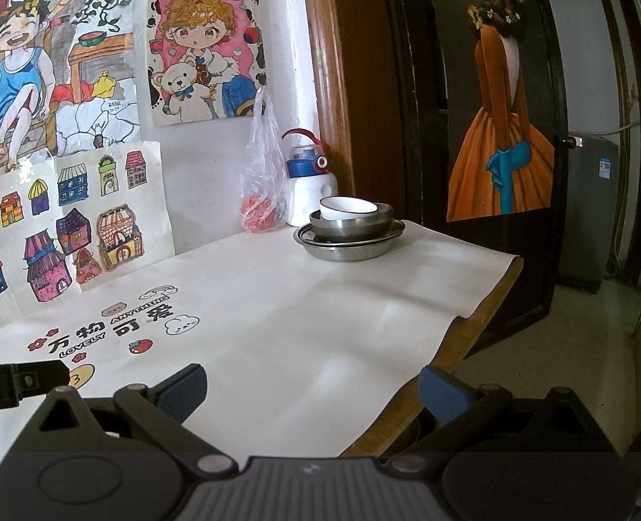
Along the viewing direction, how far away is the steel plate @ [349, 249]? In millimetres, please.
446 mm
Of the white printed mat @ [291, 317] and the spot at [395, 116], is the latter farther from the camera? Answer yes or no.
yes
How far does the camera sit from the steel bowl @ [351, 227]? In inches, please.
18.0 in
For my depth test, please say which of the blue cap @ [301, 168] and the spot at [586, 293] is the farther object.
the spot at [586, 293]
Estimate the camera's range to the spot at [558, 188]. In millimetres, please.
1088 mm
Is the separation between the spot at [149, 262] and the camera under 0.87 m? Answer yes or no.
yes
